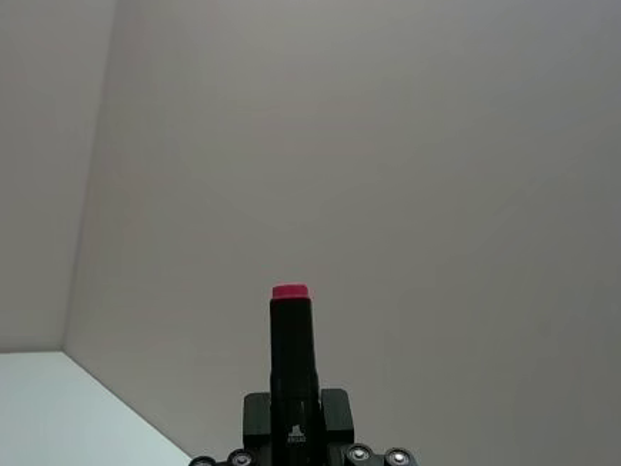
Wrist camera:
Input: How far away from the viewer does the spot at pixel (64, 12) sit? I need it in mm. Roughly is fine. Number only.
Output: 755
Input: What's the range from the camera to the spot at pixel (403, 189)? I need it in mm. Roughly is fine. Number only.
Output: 442
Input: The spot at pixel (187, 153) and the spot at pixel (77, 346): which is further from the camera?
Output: spot at pixel (77, 346)
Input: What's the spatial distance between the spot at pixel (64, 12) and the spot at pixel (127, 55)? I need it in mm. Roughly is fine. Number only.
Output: 98
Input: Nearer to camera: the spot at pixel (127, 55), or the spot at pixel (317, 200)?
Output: spot at pixel (317, 200)
